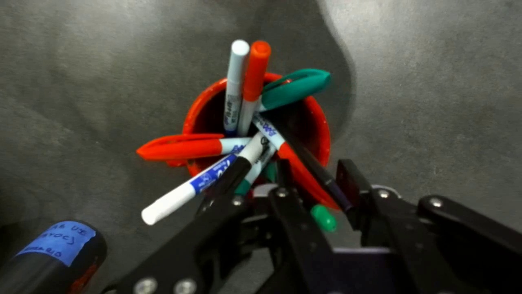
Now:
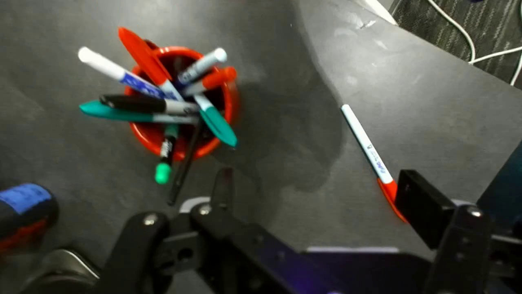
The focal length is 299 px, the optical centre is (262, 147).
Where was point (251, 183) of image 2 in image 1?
hidden
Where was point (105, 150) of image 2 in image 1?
[156, 173]
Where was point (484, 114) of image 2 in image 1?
out of view
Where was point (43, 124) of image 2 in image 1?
[72, 149]
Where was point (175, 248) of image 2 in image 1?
on the gripper
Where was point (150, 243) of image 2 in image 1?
on the gripper
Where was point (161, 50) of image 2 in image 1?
moved
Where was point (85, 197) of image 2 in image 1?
[137, 229]
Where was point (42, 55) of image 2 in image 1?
[59, 62]
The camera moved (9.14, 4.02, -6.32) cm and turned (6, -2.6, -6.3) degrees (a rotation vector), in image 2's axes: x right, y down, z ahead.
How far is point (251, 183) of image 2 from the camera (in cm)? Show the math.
Match in image 1: hidden, so can't triangulate
Estimated depth ≈ 33.5 cm
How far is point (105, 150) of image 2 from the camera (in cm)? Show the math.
Match in image 1: (156, 173)
Lens distortion: small
Corrected for the turn = (156, 173) rotated by (-6, 2.6, 6.3) degrees = (166, 193)
Shift in x = 166 − 105 = 61 px
Pixels from centre = 166 − 262 = -96 px
Depth = (focal length × move right − pixels from centre × move ahead) / shift = (299 × 9.14 − (-96) × (-6.32)) / 61 = (2732.86 − 606.72) / 61 = 2126.14 / 61 = 34.9 cm
